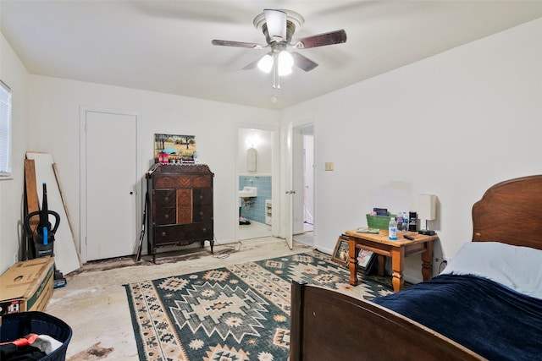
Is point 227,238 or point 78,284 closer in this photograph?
point 78,284

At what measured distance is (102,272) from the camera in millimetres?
3398

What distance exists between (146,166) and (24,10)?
2359 mm

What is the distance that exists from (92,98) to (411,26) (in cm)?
396

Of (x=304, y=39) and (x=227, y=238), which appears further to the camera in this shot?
(x=227, y=238)

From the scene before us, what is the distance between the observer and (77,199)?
372 centimetres

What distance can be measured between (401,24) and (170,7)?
1.83 metres

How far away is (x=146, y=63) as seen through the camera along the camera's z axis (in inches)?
120

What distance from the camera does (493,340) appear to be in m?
1.22

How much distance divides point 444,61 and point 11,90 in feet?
14.4

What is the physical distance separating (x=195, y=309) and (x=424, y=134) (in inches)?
116

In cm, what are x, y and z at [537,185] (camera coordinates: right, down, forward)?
(210, 4, 214)

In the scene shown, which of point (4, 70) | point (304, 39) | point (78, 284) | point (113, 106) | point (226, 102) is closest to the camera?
point (304, 39)

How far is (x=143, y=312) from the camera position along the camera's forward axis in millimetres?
2424

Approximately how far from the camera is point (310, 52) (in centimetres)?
276

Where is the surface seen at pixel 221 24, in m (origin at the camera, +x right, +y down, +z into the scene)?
(-0.41, -1.29, 2.25)

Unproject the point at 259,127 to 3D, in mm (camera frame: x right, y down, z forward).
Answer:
(-217, -1011, 5160)

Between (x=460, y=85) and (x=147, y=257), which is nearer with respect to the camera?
(x=460, y=85)

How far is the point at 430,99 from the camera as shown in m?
2.91

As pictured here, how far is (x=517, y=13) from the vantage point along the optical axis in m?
2.09

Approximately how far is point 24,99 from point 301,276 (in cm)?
394

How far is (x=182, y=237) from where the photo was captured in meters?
3.96

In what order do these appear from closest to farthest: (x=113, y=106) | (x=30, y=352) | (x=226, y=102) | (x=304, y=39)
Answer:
1. (x=30, y=352)
2. (x=304, y=39)
3. (x=113, y=106)
4. (x=226, y=102)
